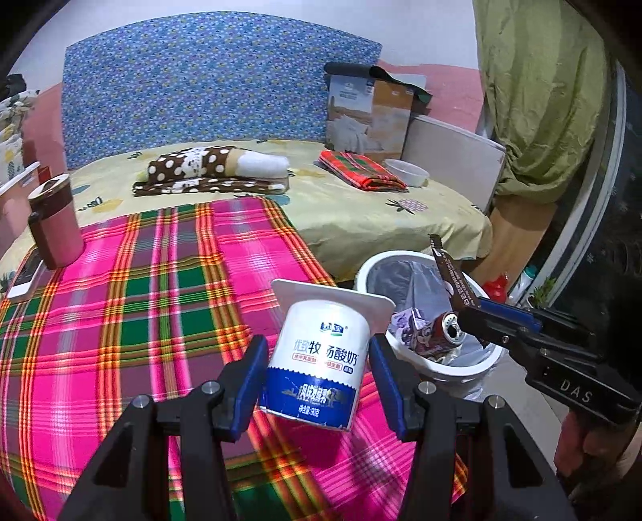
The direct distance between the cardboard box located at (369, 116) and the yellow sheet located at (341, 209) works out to 685 millimetres.
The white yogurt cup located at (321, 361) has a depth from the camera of 100 millimetres.
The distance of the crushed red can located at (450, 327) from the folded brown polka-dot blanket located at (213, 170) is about 717 millimetres.
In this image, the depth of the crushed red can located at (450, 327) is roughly 286 millimetres.
